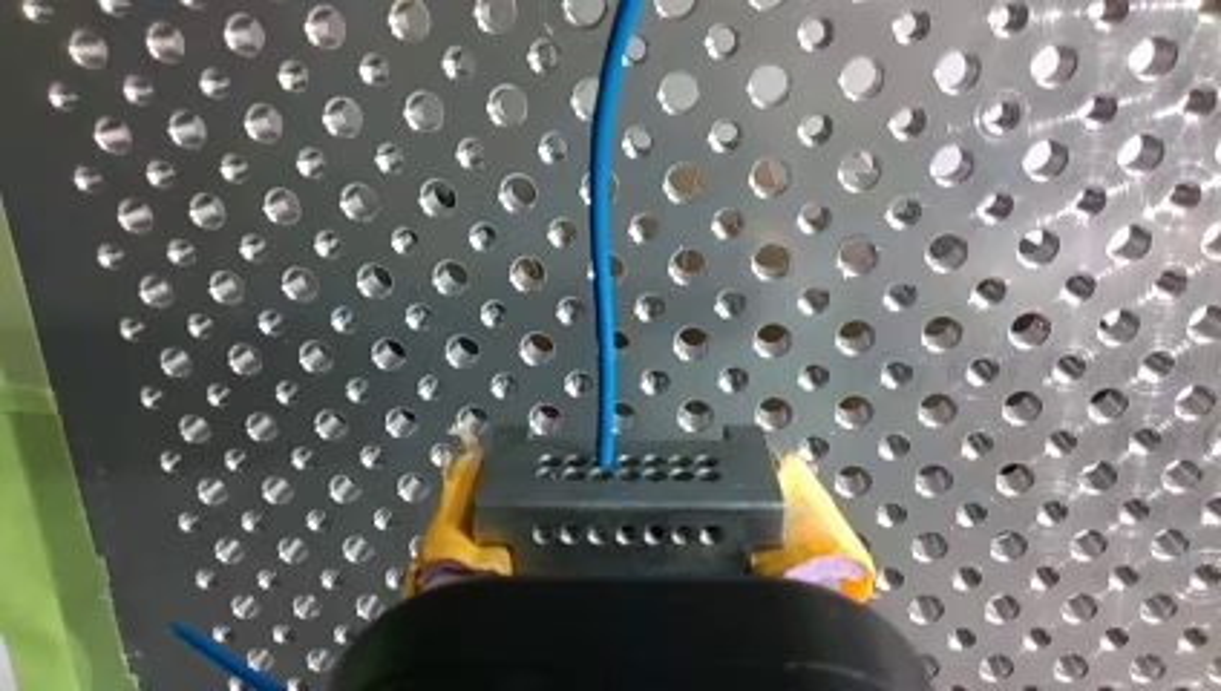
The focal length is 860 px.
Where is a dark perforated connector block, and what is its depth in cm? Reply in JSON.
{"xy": [672, 513], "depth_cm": 11.4}
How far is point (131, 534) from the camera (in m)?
0.260
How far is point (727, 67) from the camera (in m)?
0.194
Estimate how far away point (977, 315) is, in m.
0.209
